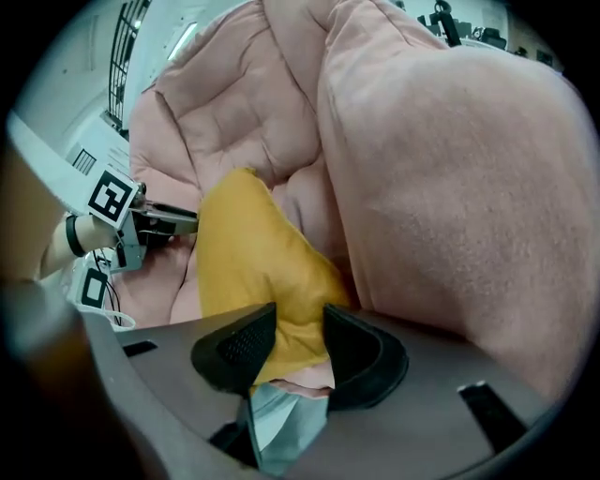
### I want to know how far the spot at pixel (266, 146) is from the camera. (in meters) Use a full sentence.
The spot at pixel (266, 146) sits 0.28 m from the camera.

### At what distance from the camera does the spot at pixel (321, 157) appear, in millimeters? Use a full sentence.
The depth of the spot at pixel (321, 157) is 252 mm.

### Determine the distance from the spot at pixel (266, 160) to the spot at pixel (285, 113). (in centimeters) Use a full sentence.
The spot at pixel (266, 160) and the spot at pixel (285, 113) are 11 cm apart.

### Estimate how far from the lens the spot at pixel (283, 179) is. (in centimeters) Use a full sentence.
The z-distance from the camera to the spot at pixel (283, 179) is 31 cm.

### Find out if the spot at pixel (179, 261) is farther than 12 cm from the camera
Yes.

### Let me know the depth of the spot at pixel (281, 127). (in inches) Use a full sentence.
From the viewpoint of this photo, the spot at pixel (281, 127) is 10 in away.

